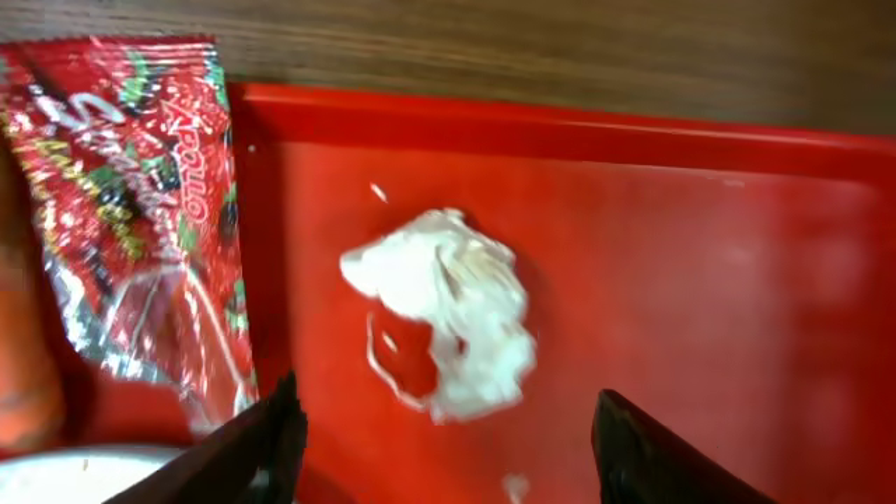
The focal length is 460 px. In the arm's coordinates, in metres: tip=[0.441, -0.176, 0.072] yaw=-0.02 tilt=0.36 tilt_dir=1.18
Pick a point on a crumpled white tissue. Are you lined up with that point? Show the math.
Crumpled white tissue: at (448, 308)
Going straight down, the gripper lands at: (422, 330)
Error right in the image ≈ 0.008 m
Error up in the image ≈ 0.009 m
Image right, in the arm's axes = (cos(yaw), sin(yaw)) = (cos(-0.02), sin(-0.02)) = (1.000, -0.020)
Image up, in the arm's axes = (-sin(yaw), cos(yaw)) = (0.020, 1.000)
Move = error right × image right + error up × image up = 0.008 × (1.000, -0.020) + 0.009 × (0.020, 1.000) = (0.008, 0.009) m
Target = tip + move = (0.441, -0.176) + (0.008, 0.009) = (0.449, -0.167) m
Distance to move = √(0.008² + 0.009²) = 0.012 m
Lined up (within 0.02 m)? 0.012 < 0.02, so yes
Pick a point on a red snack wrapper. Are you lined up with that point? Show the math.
Red snack wrapper: at (133, 210)
Going straight down, the gripper lands at: (422, 330)
Error right in the image ≈ -0.086 m
Error up in the image ≈ 0.040 m
Image right, in the arm's axes = (cos(yaw), sin(yaw)) = (cos(-0.02), sin(-0.02)) = (1.000, -0.020)
Image up, in the arm's axes = (-sin(yaw), cos(yaw)) = (0.020, 1.000)
Move = error right × image right + error up × image up = -0.086 × (1.000, -0.020) + 0.040 × (0.020, 1.000) = (-0.085, 0.042) m
Target = tip + move = (0.441, -0.176) + (-0.085, 0.042) = (0.356, -0.134) m
Distance to move = √((-0.085)² + 0.042²) = 0.095 m
Lined up (within 0.02 m)? 0.095 ≥ 0.02, so no
